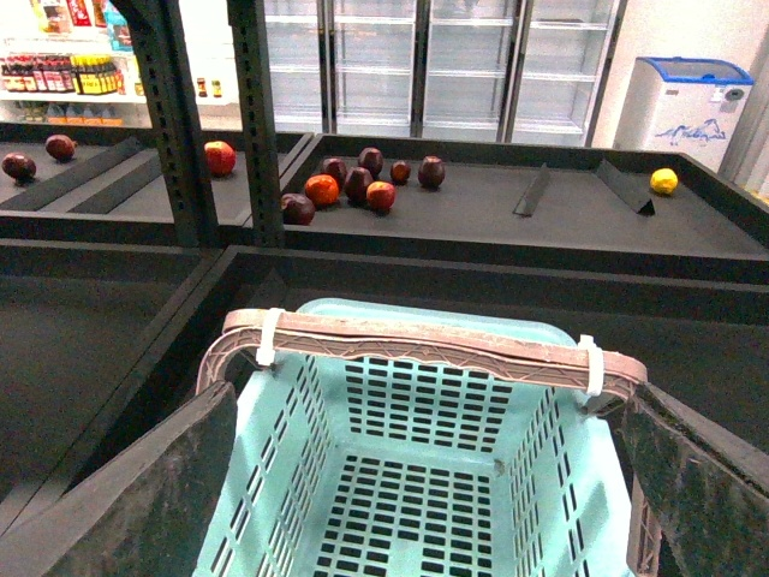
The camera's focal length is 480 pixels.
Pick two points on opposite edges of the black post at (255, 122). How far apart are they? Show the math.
True size ≈ 4.8 cm
Edges: (243, 124), (272, 121)
Apparent size = √((272 − 243)² + (124 − 121)²) = 29 px
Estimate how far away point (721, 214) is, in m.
1.278
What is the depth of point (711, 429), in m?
0.081
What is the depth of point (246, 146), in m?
0.798
